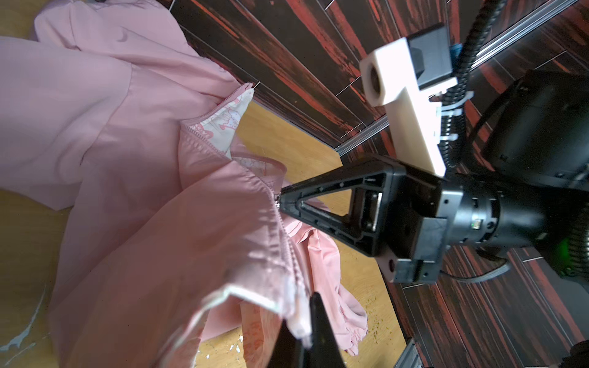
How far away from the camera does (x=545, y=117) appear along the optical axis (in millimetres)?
138

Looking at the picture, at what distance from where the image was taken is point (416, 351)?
0.666 meters

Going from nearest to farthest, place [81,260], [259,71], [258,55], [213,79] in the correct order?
1. [81,260]
2. [213,79]
3. [258,55]
4. [259,71]

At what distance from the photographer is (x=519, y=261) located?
1.853ft

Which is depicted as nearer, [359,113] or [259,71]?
[259,71]

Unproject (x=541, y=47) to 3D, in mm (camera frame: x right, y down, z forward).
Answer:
(698, -387, 607)

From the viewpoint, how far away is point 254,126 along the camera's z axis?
0.534m

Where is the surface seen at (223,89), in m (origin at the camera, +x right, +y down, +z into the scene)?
(-0.160, -0.183, 0.409)

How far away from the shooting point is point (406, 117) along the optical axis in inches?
5.55

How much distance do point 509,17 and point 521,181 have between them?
773mm

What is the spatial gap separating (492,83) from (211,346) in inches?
38.19

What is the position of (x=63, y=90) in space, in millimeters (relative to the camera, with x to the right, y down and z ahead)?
(-252, -96, 217)

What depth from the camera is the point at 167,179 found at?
26.4cm

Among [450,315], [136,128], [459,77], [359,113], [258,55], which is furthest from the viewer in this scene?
[359,113]

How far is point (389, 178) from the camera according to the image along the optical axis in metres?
0.138

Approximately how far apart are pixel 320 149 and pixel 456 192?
0.696 meters

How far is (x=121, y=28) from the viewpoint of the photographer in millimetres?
275

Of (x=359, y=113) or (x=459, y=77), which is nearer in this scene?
(x=459, y=77)

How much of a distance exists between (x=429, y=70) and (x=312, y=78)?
0.526 metres

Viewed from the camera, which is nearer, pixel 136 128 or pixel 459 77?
pixel 459 77

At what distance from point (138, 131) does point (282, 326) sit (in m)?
0.302

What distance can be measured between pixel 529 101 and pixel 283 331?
0.677 feet

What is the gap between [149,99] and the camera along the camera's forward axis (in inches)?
11.14
